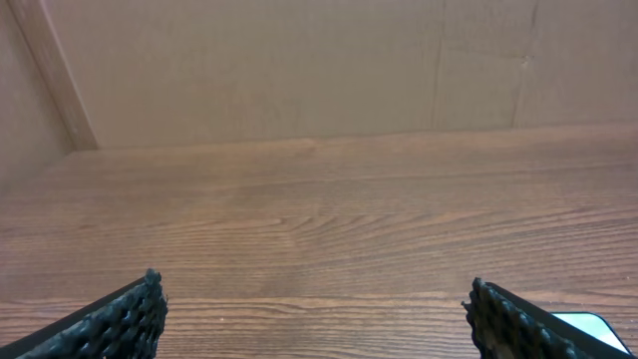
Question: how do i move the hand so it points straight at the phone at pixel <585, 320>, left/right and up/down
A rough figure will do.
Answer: 161 mm right, then 89 mm down

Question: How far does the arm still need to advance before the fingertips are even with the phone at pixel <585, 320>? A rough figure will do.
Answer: about 66 mm

